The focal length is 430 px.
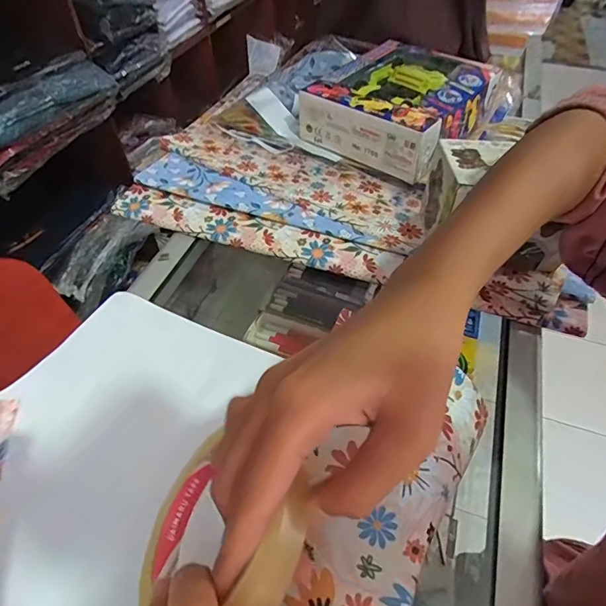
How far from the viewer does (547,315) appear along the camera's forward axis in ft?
1.269

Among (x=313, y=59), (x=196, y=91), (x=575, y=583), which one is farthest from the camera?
(x=196, y=91)

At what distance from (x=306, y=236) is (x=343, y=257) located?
4.6 centimetres

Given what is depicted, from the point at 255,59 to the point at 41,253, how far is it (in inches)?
43.34

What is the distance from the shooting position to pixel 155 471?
34.7 cm

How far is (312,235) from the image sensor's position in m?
0.453

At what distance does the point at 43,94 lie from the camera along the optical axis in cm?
80.6

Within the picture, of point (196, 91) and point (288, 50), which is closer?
point (196, 91)

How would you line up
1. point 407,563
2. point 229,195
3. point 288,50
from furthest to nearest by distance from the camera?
point 288,50
point 229,195
point 407,563

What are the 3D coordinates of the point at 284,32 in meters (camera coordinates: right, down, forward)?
(-0.080, -1.146, 1.831)

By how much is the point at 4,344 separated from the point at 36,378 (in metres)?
0.597

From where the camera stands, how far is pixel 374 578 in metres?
0.190

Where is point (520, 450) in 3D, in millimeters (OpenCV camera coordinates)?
(160, 109, 320)

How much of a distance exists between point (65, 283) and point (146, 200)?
0.566m

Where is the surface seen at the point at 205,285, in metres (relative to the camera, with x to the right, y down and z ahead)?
(-0.392, -0.070, 1.740)

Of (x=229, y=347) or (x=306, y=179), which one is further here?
(x=306, y=179)

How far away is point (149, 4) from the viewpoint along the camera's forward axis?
997mm

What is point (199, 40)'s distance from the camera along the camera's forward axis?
1.305 metres

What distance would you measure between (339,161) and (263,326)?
266 mm

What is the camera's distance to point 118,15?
3.064ft

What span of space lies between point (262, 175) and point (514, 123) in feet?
1.181

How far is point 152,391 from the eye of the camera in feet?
1.216

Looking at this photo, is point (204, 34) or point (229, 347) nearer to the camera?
point (229, 347)
